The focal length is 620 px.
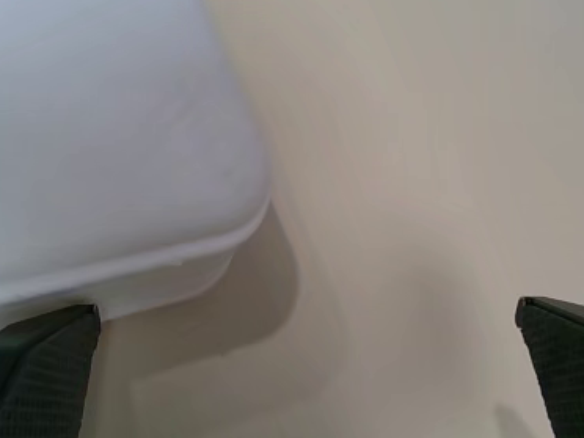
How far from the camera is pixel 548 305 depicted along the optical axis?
9.4 cm

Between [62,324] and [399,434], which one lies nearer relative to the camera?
[62,324]

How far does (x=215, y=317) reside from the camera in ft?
0.370

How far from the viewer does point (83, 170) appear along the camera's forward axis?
86 mm

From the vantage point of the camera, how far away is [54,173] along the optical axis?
8.4 cm

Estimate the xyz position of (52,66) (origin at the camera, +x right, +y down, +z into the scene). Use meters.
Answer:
(-0.036, -0.023, 0.092)

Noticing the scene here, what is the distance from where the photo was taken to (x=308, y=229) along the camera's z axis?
0.128 metres

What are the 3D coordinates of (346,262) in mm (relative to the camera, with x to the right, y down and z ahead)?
(11, 9, 128)

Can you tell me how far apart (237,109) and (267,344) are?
4.3 centimetres

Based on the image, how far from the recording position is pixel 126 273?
3.35 inches

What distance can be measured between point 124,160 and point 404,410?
2.74 inches

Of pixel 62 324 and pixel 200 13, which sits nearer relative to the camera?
pixel 62 324

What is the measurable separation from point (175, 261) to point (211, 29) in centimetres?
4.5

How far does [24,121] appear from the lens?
0.087 m

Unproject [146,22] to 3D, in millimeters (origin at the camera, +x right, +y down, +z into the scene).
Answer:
(-24, -32, 102)

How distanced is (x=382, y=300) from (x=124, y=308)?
0.172ft

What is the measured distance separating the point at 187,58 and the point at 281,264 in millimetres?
43

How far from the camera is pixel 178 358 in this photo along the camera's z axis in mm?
107

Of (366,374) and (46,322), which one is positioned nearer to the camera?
(46,322)

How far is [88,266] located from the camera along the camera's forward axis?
0.082 metres

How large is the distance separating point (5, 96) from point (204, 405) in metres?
0.059
